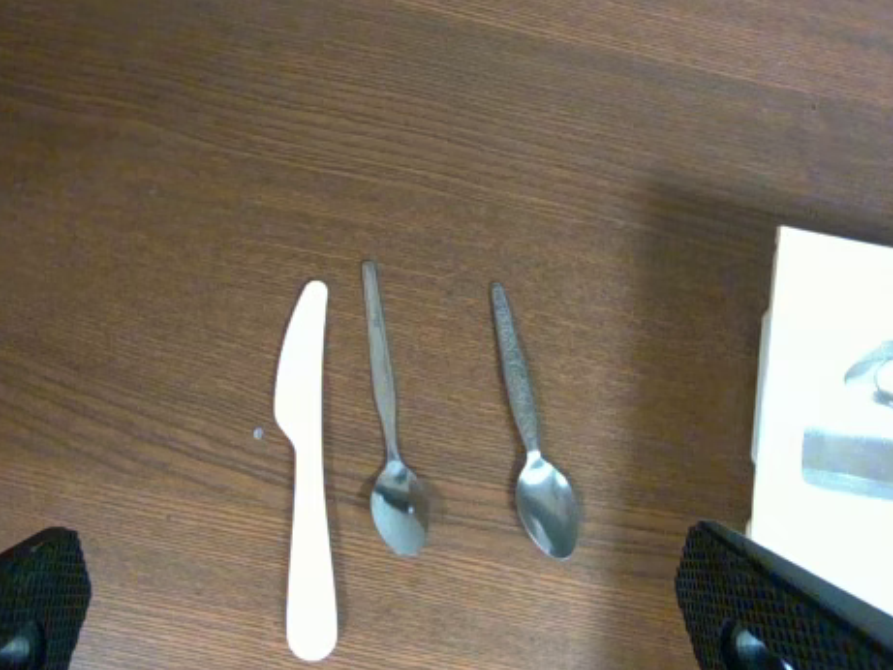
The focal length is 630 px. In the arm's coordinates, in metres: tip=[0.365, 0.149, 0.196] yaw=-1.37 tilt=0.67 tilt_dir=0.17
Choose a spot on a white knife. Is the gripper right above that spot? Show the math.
White knife: pixel (297, 392)
Where the gripper would land: (375, 502)
Gap right in the image ≈ -0.037 m
Gap up in the image ≈ 0.052 m
Image right, in the arm's axes = (cos(yaw), sin(yaw)) = (cos(-1.37), sin(-1.37)) = (0.199, -0.980)
Image up, in the arm's axes = (-sin(yaw), cos(yaw)) = (0.980, 0.199)
Move = gap right * image right + gap up * image up = -0.037 * (0.199, -0.980) + 0.052 * (0.980, 0.199) = (0.044, 0.047) m
Target = tip + move = (0.365, 0.149) + (0.044, 0.047) = (0.409, 0.196) m
Length of the move = sqrt(0.044^2 + 0.047^2) = 0.064 m
Lined up (within 0.02 m)? 0.064 >= 0.02, so no
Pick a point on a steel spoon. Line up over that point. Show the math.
Steel spoon: pixel (547, 502)
Where the gripper would land: (375, 502)
Gap right in the image ≈ 0.082 m
Gap up in the image ≈ 0.000 m
Image right, in the arm's axes = (cos(yaw), sin(yaw)) = (cos(-1.37), sin(-1.37)) = (0.199, -0.980)
Image up, in the arm's axes = (-sin(yaw), cos(yaw)) = (0.980, 0.199)
Move = gap right * image right + gap up * image up = 0.082 * (0.199, -0.980) + 0.000 * (0.980, 0.199) = (0.016, -0.080) m
Target = tip + move = (0.365, 0.149) + (0.016, -0.080) = (0.381, 0.069) m
Length of the move = sqrt(0.016^2 + (-0.080)^2) = 0.082 m
Lined up before the move (within 0.02 m)? 0.082 >= 0.02, so no
